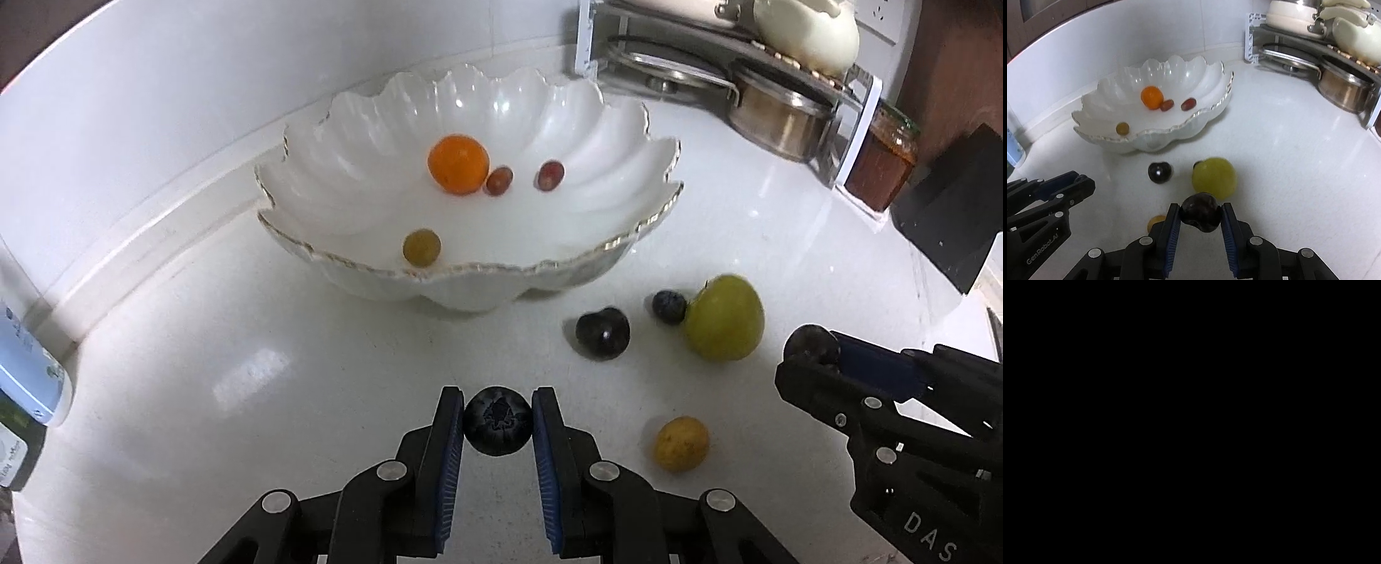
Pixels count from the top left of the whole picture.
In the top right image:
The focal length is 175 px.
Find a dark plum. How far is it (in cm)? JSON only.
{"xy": [1201, 212], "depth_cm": 10.9}
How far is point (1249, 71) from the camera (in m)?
0.43
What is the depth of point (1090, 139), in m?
0.20
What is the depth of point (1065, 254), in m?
0.15
